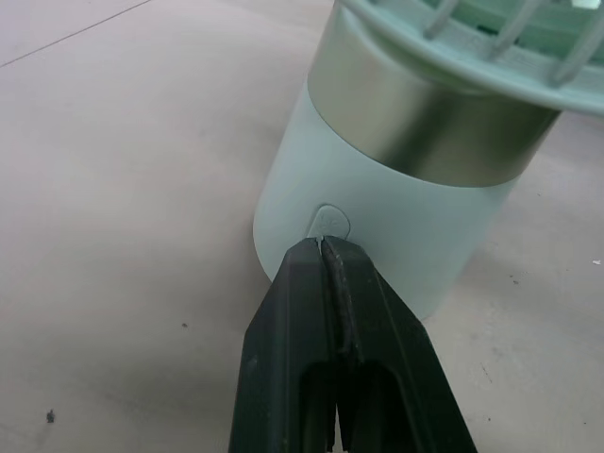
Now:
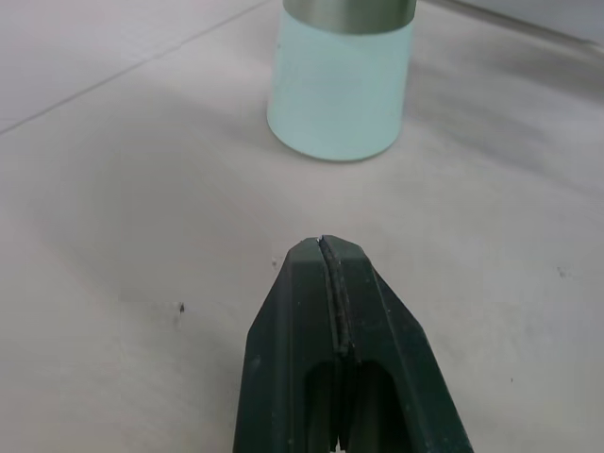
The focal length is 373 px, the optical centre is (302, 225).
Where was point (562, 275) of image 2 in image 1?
[522, 287]
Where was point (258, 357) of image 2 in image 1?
on the gripper
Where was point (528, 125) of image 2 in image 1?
hidden
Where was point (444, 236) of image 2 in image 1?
hidden
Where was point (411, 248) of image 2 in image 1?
hidden
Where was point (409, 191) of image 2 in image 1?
hidden
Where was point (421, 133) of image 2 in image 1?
hidden
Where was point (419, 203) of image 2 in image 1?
hidden
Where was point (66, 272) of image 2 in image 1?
out of view
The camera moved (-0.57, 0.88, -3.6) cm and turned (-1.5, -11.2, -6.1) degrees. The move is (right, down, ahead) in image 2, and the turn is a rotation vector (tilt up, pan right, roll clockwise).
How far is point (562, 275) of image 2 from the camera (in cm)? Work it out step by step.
In image 1: (522, 287)
Lens distortion: small
With the camera's turn undone = (522, 287) rotated by (1.5, 11.2, 6.1) degrees = (624, 316)
Disparity in x = 624 − 562 = 62 px
Pixels from centre = 624 − 302 = 322 px
Depth = (focal length × move right − pixels from centre × move ahead) / disparity = (373 × (-0.57) − 322 × (-3.6)) / 62 = (-212.61 − (-1159.2)) / 62 = 946.59 / 62 = 15.3 cm
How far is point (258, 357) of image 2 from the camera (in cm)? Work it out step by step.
In image 1: it moves with the camera, so can't triangulate
Depth ≈ 6.1 cm
